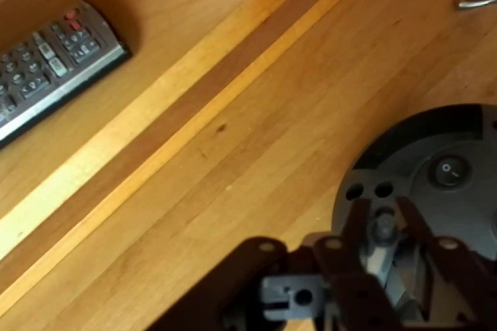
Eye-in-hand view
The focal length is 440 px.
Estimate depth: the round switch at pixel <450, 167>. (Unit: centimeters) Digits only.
22.5

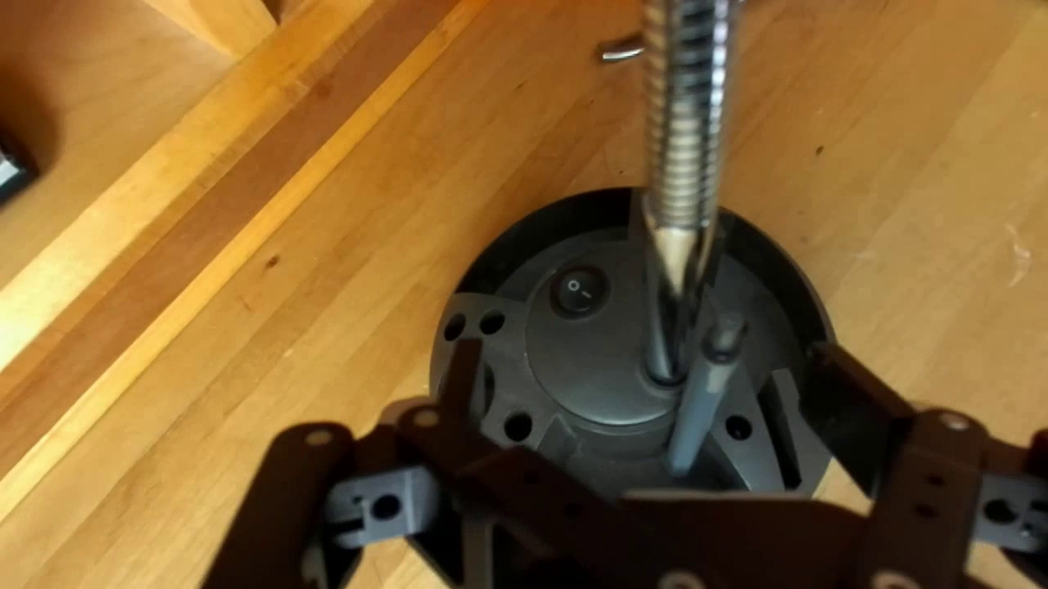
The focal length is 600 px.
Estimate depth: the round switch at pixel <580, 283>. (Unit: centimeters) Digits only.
20.4

